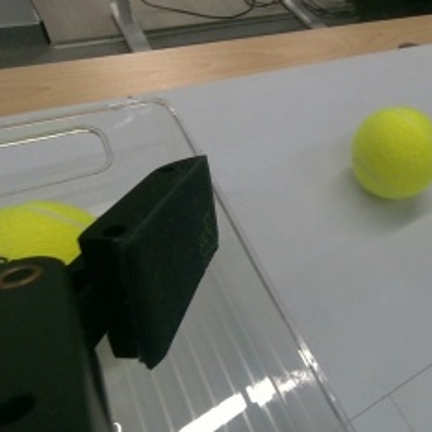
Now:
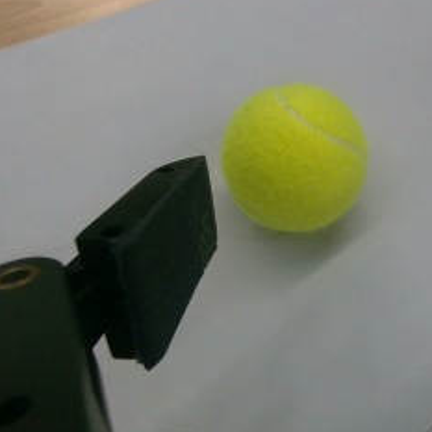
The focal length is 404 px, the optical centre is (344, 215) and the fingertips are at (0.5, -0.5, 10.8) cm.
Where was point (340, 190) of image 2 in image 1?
[424, 168]
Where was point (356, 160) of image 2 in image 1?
out of view
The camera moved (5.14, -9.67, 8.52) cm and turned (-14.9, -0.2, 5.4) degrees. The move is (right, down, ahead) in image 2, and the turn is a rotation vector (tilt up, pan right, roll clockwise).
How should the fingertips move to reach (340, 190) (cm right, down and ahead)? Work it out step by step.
Same point in image 1: (424, 168)
Lens distortion: small
With the camera's turn undone = (424, 168) rotated by (14.9, 0.2, -5.4) degrees = (421, 47)
Shift in y = 47 - 190 = -143 px
Pixels from centre = 47 - 215 = -168 px
Depth = (focal length · move down - pixels from centre · move ahead) / shift = (404 · (-9.67) - (-168) · 8.52) / (-143) = (-3906.68 - (-1431.36)) / (-143) = -2475.32 / (-143) = 17.3 cm
Right of the camera = (x - centre x) · depth / focal length = (340 - 344) · 17.3 / 404 = -0.2 cm
Down from the camera = (y - centre y) · depth / focal length = (190 - 215) · 17.3 / 404 = -1.1 cm
Offset = (right, down, depth) - fingertips = (-0.2, -1.1, 17.3) - (0.5, -0.5, 10.8) = (-0.7, -0.6, 6.5) cm
Between the fingers? no
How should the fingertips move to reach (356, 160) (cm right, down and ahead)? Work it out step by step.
Same point in image 1: out of view, so can't triangulate
Depth ≈ 17.2 cm
Right of the camera = (x - centre x) · depth / focal length = (356 - 344) · 17.2 / 404 = 0.5 cm
Down from the camera = (y - centre y) · depth / focal length = (160 - 215) · 17.2 / 404 = -2.3 cm
Offset = (right, down, depth) - fingertips = (0.5, -2.3, 17.2) - (0.5, -0.5, 10.8) = (0.0, -1.8, 6.4) cm
Between the fingers? no
